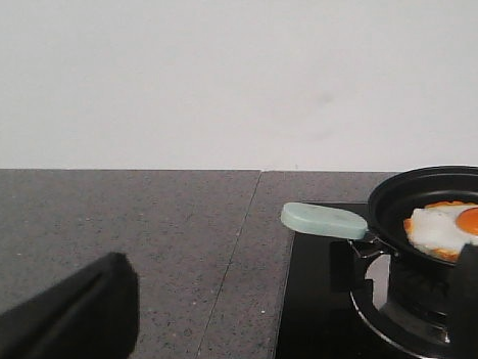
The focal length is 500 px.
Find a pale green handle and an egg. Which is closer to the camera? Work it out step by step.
Pale green handle: pixel (304, 219), depth ≈ 33.9 cm
Egg: pixel (441, 227), depth ≈ 40.2 cm
Comparison: 33.9 < 40.2
Answer: pale green handle
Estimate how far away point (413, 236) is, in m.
0.398
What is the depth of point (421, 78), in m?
0.623
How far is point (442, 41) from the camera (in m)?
0.602
